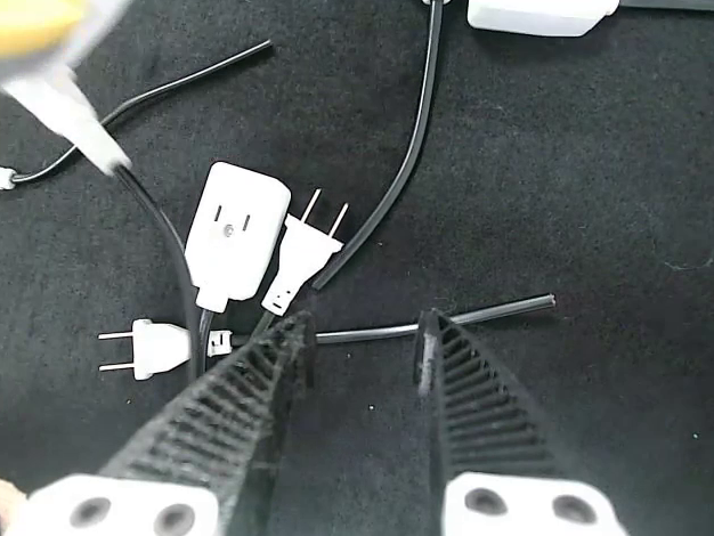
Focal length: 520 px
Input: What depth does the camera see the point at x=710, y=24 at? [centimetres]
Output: 20.0 cm
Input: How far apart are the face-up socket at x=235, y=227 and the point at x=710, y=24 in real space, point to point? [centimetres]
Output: 19.9 cm
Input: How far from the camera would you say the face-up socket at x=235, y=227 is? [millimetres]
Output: 197 mm
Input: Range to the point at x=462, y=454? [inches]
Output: 3.5 in
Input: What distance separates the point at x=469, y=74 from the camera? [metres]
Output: 0.207 m
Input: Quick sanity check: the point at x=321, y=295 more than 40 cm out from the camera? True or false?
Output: False
